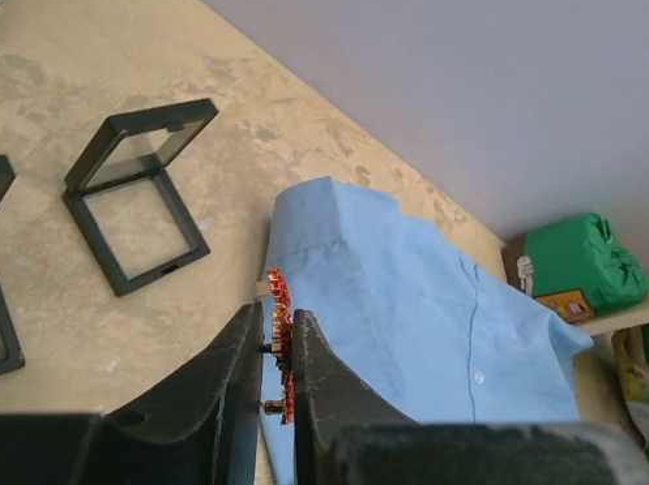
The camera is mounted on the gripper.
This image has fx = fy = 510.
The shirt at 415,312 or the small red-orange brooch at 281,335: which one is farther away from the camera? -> The shirt
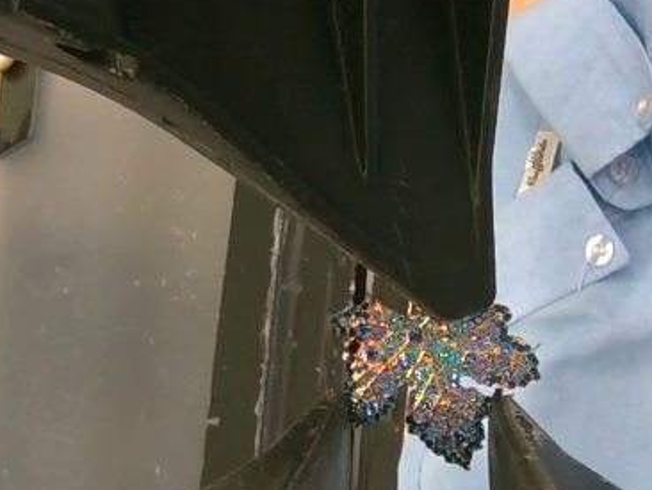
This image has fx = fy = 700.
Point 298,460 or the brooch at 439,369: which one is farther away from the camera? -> The brooch at 439,369
